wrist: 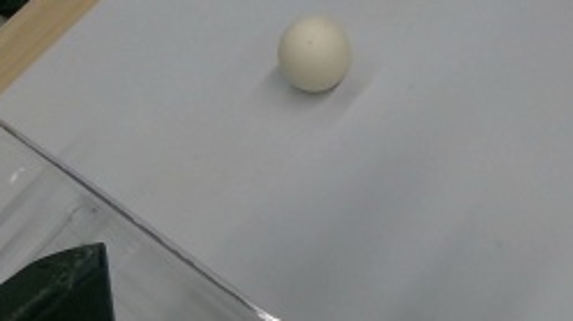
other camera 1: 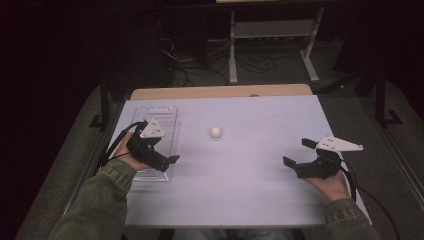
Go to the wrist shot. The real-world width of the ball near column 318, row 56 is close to 4.1 centimeters.
